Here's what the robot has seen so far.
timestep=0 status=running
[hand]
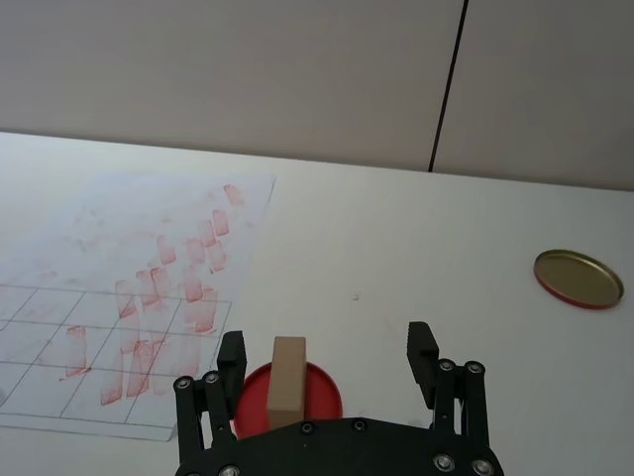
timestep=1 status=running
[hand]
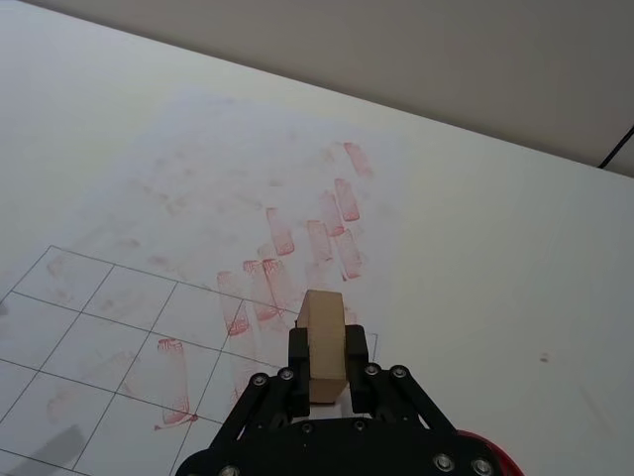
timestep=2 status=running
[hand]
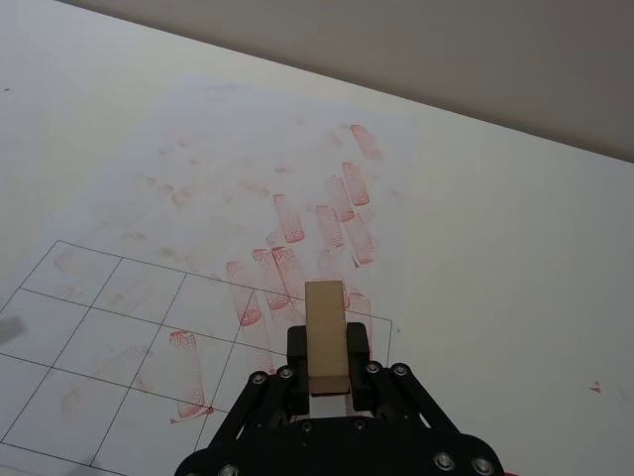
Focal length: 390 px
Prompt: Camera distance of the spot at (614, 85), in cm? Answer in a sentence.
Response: The spot at (614, 85) is at a depth of 29.4 cm.

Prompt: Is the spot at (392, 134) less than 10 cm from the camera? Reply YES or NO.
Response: NO

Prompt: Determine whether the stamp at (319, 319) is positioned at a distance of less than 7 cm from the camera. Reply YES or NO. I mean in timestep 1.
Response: NO

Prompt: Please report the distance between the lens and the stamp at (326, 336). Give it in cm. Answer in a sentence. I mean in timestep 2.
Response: Looking through the camera, the stamp at (326, 336) is about 16.7 cm away.

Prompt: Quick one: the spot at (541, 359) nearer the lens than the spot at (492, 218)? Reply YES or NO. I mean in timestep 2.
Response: YES

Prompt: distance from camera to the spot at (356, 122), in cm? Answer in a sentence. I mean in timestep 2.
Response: Looking through the camera, the spot at (356, 122) is about 31.2 cm away.

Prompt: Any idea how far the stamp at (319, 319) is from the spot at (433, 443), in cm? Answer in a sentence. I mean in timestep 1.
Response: Taking depth into account, the stamp at (319, 319) and the spot at (433, 443) are 7.4 cm apart.

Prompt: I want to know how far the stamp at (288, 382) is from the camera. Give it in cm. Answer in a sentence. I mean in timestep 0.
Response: The scene depth at the stamp at (288, 382) is 20.7 cm.

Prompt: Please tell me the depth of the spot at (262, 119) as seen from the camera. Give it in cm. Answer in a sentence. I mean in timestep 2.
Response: Seen from the camera, the spot at (262, 119) lies at a depth of 30.3 cm.

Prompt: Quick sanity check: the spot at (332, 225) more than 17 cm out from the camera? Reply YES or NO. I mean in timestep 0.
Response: YES

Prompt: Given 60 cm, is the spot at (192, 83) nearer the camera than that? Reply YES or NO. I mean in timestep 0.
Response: YES

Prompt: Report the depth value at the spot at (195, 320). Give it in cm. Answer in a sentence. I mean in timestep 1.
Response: From the lens, the spot at (195, 320) is about 21.4 cm away.

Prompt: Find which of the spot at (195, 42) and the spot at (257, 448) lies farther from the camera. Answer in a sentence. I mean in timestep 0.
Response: As for the spot at (195, 42) and the spot at (257, 448), the farther away is the spot at (195, 42).

